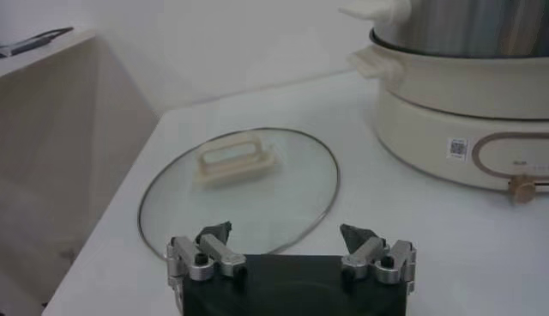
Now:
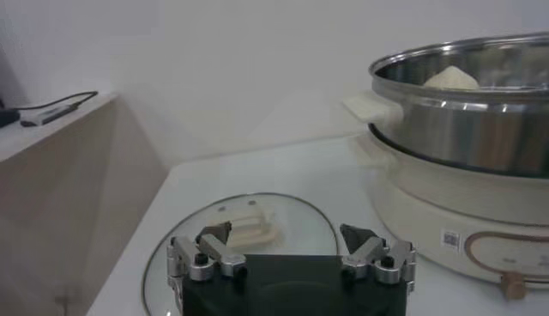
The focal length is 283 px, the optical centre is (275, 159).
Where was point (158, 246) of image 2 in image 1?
[150, 186]
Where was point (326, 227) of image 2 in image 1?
[326, 156]
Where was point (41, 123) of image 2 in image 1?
[10, 53]
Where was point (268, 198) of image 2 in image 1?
[264, 133]
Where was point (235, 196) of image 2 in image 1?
[230, 133]
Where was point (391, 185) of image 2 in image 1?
[394, 100]
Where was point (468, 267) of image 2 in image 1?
[475, 177]
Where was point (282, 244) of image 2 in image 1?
[280, 172]
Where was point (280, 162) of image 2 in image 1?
[275, 100]
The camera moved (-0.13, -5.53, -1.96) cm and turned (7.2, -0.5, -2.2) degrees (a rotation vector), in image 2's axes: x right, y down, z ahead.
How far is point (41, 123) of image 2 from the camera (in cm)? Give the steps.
Same point in image 1: (10, 53)
Lens distortion: small
Without the rotation = (10, 53) rotated by (-7.2, 0.5, 2.2) degrees = (28, 83)
Shift in y = 83 - 123 = -40 px
Pixels from centre = 83 - 159 = -76 px
Depth = (focal length * move down - pixels from centre * move ahead) / shift = (283 * (-5.53) - (-76) * (-1.96)) / (-40) = (-1564.99 - 148.96) / (-40) = -1713.95 / (-40) = 42.8 cm
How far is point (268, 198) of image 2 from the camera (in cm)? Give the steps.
Same point in image 1: (264, 133)
Lens distortion: small
Without the rotation = (264, 133) rotated by (-7.2, 0.5, 2.2) degrees = (267, 168)
Shift in y = 168 - 198 = -30 px
Pixels from centre = 168 - 159 = 9 px
Depth = (focal length * move down - pixels from centre * move ahead) / shift = (283 * (-5.53) - 9 * (-1.96)) / (-30) = (-1564.99 - (-17.64)) / (-30) = -1547.35 / (-30) = 51.6 cm
